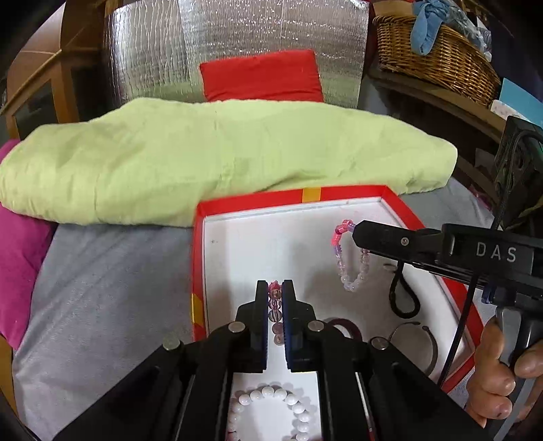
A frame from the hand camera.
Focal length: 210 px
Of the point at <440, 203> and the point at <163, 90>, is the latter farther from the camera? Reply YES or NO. YES
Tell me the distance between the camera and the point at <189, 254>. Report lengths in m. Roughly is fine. roughly 0.22 m
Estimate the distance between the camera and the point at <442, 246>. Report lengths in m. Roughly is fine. roughly 0.07 m
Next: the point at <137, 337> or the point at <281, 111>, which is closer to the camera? the point at <137, 337>
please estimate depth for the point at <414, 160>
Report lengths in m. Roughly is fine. roughly 0.28 m
